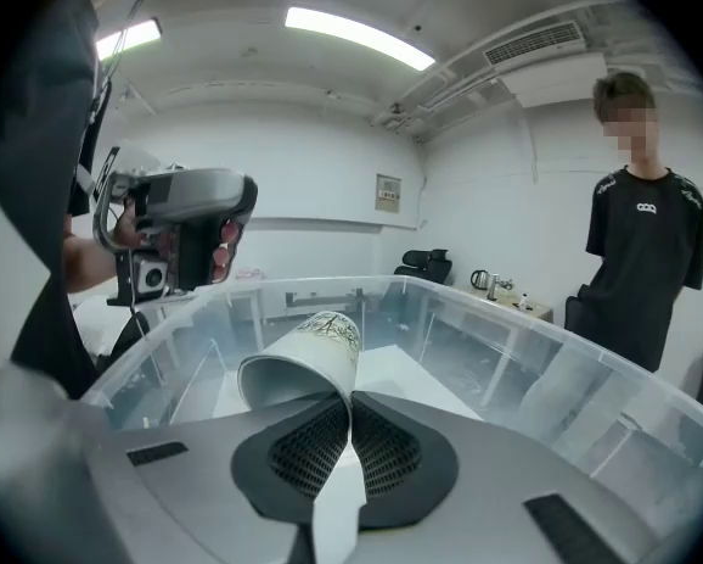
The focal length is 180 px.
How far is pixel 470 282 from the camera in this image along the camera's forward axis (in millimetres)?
2285

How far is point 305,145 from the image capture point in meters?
2.08

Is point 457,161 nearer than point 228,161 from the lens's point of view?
No

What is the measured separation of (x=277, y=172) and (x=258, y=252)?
104.4 cm

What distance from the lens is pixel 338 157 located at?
2.28m

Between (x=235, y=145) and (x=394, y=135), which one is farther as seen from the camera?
(x=394, y=135)

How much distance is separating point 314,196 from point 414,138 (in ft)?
6.72

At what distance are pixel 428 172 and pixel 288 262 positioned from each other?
2.69m

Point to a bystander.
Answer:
(641,262)

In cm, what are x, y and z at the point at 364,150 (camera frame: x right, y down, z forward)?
(17.9, -191.6, 238.1)

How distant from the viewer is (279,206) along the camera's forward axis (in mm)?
2170

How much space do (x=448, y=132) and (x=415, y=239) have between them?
6.137 feet

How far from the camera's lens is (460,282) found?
7.953 ft

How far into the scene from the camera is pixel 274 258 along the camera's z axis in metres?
2.32

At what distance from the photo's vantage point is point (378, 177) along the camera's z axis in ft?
8.47

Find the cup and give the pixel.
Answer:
(304, 358)

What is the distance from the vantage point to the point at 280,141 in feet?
6.38

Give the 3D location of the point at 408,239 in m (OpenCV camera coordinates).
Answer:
(0.982, -0.750, 3.101)

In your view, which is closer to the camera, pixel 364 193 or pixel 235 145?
pixel 235 145
